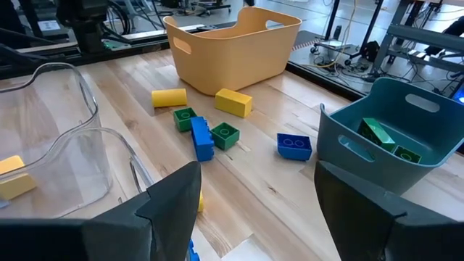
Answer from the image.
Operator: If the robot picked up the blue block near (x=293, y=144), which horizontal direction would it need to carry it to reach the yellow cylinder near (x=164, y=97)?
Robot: left
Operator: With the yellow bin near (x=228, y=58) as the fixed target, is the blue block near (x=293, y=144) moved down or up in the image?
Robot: up
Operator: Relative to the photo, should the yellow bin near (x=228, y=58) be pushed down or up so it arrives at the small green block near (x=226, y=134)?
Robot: down
